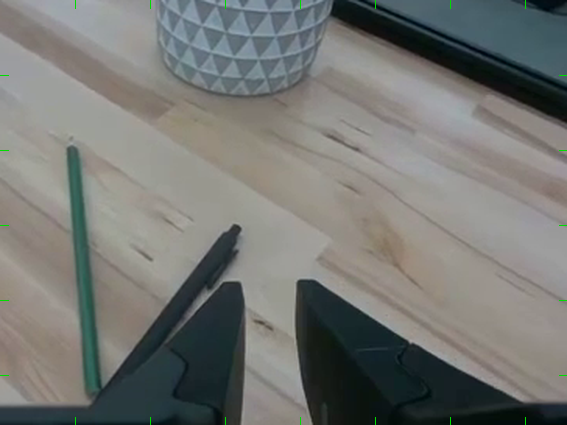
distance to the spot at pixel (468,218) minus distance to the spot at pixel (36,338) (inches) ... 4.2
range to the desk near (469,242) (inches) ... 13.0
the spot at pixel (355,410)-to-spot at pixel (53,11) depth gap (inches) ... 13.6
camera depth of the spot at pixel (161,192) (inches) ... 12.3
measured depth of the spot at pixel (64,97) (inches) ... 13.8
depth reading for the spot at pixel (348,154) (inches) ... 14.3
